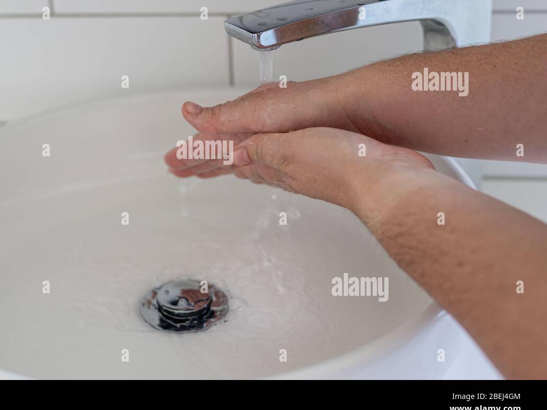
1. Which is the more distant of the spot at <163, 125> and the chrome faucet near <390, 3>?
That would be the spot at <163, 125>.
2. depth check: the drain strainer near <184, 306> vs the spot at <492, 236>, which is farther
The drain strainer near <184, 306> is the more distant one.
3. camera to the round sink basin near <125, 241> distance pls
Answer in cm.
Estimated at 79.5 cm.
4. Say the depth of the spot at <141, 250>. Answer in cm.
78.5 cm or so.
